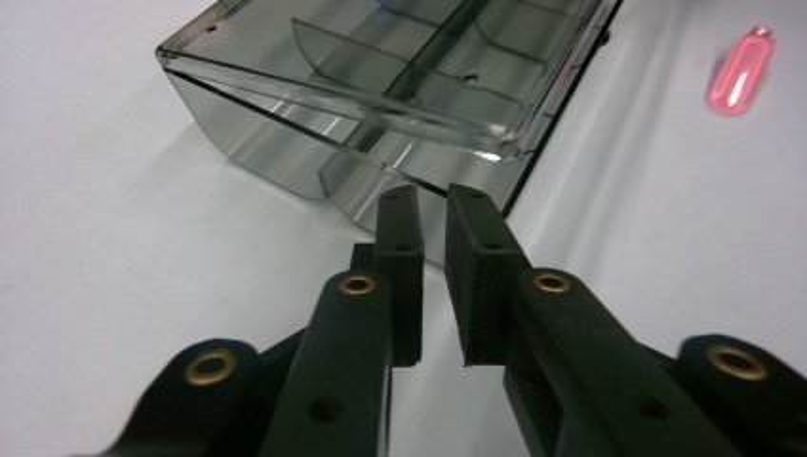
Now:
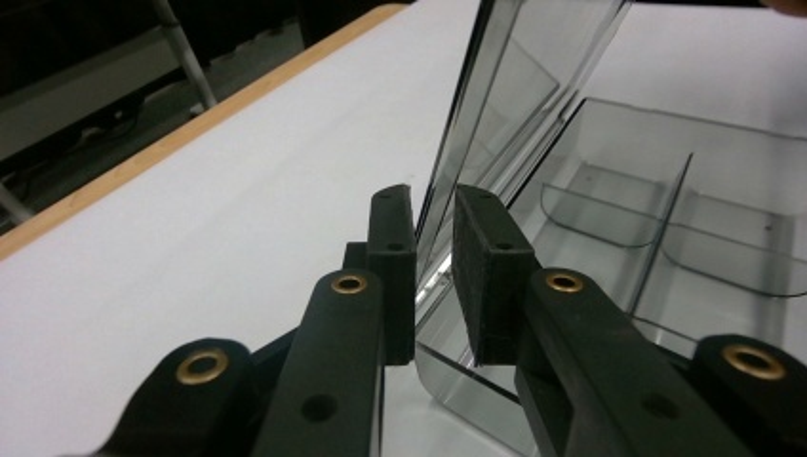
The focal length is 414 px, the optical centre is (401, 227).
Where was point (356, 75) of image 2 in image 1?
out of view
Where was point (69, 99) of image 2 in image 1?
out of view
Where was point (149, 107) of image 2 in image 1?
out of view
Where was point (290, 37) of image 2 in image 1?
out of view
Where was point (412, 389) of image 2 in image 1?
[211, 153]
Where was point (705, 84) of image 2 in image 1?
out of view
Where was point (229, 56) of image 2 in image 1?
out of view
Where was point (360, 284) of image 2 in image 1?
on the gripper
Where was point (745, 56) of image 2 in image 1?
out of view
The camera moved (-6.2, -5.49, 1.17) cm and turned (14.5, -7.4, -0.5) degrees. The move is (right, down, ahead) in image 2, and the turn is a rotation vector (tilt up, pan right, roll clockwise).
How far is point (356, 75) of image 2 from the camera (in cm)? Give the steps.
In image 1: out of view, so can't triangulate
Depth ≈ 39.9 cm
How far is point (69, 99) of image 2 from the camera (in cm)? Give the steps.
In image 1: out of view, so can't triangulate
Depth ≈ 136.5 cm
